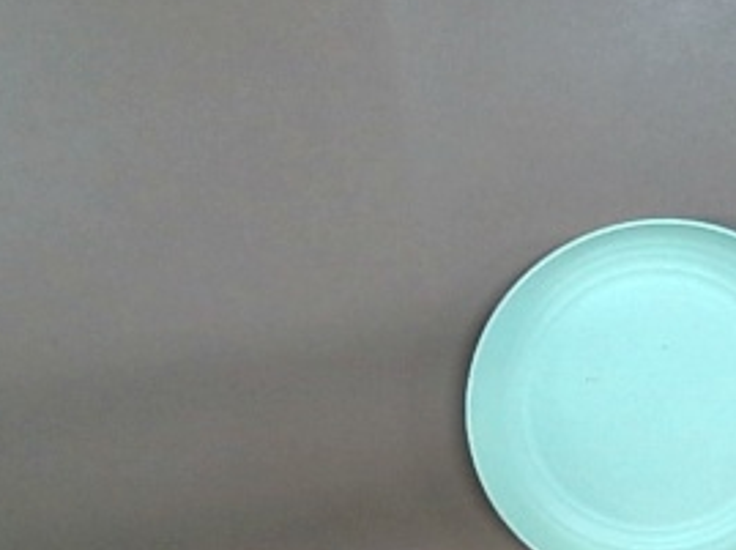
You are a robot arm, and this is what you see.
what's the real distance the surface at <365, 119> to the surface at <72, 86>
~171 mm
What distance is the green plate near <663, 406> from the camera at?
~612 mm
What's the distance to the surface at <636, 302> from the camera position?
~609 mm
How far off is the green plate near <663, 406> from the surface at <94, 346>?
~347 mm
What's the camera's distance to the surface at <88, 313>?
~678 mm
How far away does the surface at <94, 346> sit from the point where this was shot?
~680 mm
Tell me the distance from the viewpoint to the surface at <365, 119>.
~631 mm
